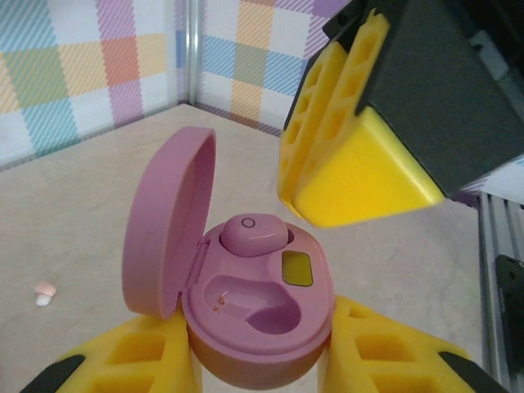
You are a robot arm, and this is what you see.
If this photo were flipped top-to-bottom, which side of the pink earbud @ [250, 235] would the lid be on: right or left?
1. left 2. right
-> 1
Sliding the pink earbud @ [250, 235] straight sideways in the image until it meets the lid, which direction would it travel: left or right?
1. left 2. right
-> 1
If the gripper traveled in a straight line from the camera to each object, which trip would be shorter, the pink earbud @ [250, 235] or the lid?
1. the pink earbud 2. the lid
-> 2
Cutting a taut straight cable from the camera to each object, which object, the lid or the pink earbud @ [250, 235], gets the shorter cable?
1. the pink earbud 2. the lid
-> 2
